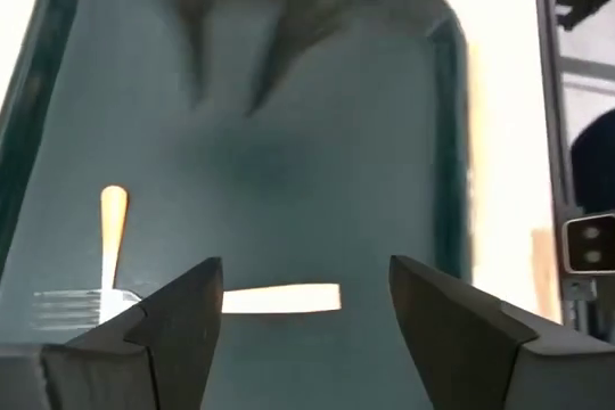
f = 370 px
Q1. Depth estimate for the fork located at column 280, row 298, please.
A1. approx. 26.5 centimeters

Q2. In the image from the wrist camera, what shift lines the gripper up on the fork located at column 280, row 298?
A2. left by 0.4 centimeters, down by 9.6 centimeters

